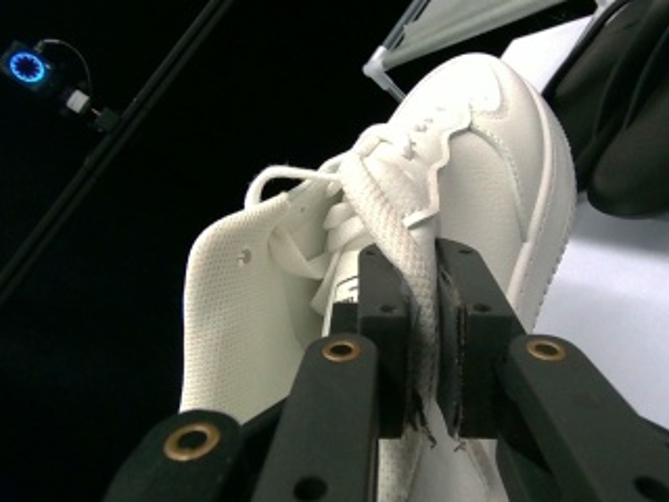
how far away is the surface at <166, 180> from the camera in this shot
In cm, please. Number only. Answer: 114.3
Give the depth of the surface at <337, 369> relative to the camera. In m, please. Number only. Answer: 0.068
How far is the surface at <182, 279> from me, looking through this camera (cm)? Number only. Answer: 120.7
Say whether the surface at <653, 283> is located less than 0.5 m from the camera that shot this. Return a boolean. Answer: True
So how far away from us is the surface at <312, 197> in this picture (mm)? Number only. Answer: 146
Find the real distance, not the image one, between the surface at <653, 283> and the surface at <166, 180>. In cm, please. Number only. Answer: 107.5
